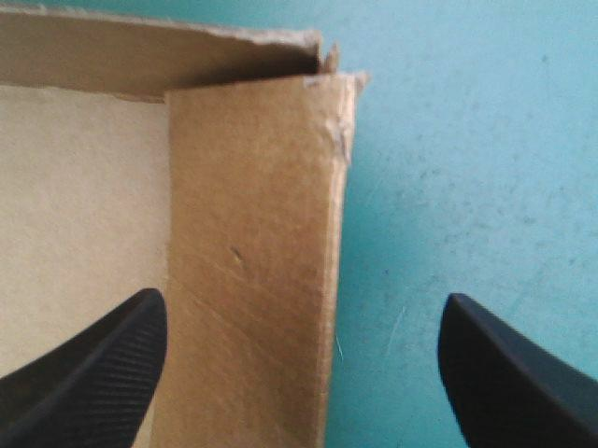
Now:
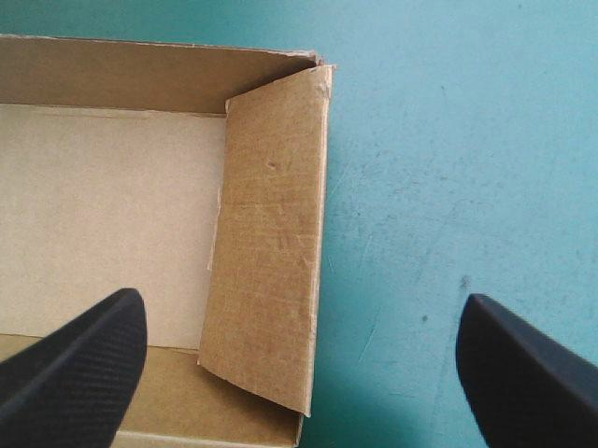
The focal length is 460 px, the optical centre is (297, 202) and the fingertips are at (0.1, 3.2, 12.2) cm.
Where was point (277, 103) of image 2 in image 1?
[244, 134]
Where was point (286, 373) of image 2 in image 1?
out of view
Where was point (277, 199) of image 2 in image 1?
[244, 326]
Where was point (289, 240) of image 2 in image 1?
[263, 422]
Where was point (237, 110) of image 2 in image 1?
[182, 118]
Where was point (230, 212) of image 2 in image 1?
[178, 297]
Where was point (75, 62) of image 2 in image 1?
out of view
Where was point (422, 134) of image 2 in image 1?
[502, 143]
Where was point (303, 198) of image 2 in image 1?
[287, 361]
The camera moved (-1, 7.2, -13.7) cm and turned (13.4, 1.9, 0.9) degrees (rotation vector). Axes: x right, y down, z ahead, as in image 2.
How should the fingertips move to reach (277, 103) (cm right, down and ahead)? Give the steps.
Same point in image 1: (244, 134)
Lens distortion: small
Without the rotation = (244, 134) rotated by (-13.4, -1.9, -0.9) degrees = (229, 243)
Disparity in y = 243 − 103 = 140 px
Pixels from centre = 243 − 202 = 41 px
Depth = (focal length × move down − pixels from centre × move ahead) / disparity = (460 × 7.2 − 41 × (-13.7)) / 140 = (3312 − (-561.7)) / 140 = 3873.7 / 140 = 27.7 cm
Right of the camera = (x − centre x) × depth / focal length = (277 − 297) × 27.7 / 460 = -1.2 cm
Down from the camera = (y − centre y) × depth / focal length = (103 − 202) × 27.7 / 460 = -6.0 cm
From the fingertips = (right, down, depth) − fingertips = (-1.2, -6.0, 27.7) − (0.1, 3.2, 12.2) = (-1.3, -9.2, 15.5) cm
Between the fingers? no
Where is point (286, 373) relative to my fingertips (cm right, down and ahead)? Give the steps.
Same point in image 1: out of view, so can't triangulate
Depth by eye ≈ 22.6 cm
Right of the camera = (x − centre x) × depth / focal length = (286 − 297) × 22.6 / 460 = -0.5 cm
Down from the camera = (y − centre y) × depth / focal length = (373 − 202) × 22.6 / 460 = 8.4 cm
From the fingertips = (right, down, depth) − fingertips = (-0.5, 8.4, 22.6) − (0.1, 3.2, 12.2) = (-0.6, 5.2, 10.4) cm
Between the fingers? no
